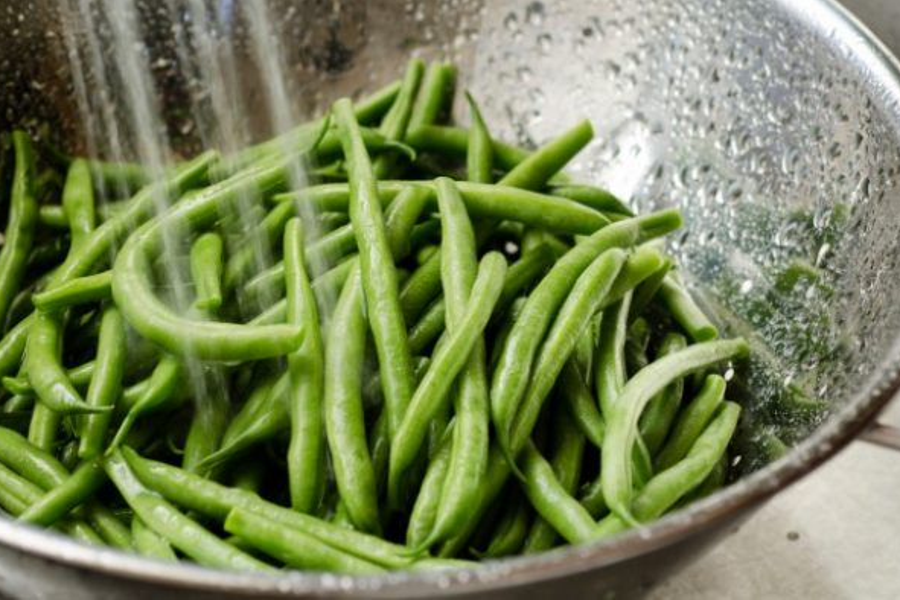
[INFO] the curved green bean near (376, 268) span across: 1 cm.
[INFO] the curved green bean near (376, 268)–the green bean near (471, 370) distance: 5 cm.
